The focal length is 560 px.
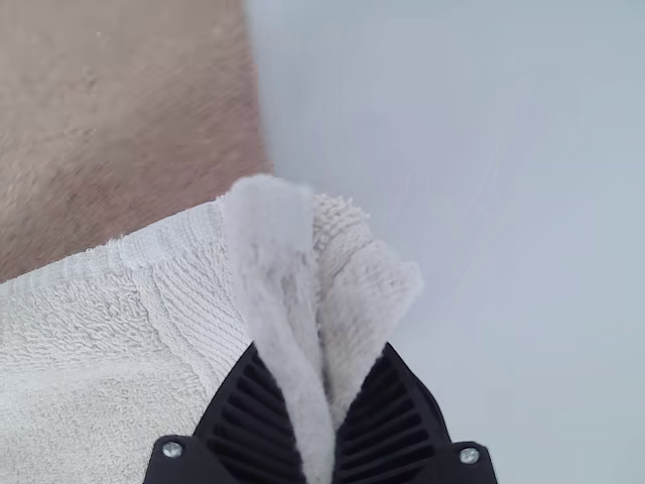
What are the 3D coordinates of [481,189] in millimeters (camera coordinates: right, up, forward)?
(46, 20, 162)

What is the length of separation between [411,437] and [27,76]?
0.19 metres

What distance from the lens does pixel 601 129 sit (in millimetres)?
155

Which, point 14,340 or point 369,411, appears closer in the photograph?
point 369,411

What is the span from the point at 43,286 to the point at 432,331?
0.13 m

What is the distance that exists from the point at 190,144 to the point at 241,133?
0.02 m

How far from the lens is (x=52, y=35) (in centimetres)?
17.6

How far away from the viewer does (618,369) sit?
0.16 m

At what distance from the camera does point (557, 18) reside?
0.503 ft

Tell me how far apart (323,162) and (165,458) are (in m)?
0.10

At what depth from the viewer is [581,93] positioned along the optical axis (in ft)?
0.51

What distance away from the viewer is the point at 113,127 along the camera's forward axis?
174 mm

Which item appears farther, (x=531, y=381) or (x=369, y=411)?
(x=531, y=381)

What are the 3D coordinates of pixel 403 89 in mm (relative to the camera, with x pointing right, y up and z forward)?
(23, 51, 163)

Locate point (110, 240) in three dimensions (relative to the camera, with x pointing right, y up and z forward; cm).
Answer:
(-7.5, 0.5, 17.8)

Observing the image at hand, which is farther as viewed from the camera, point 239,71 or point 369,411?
point 239,71

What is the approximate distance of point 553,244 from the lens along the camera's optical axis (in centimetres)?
16.0

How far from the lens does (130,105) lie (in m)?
0.17

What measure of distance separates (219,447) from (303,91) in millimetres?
111

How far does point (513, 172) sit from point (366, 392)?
8.4cm

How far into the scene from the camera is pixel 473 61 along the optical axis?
159mm
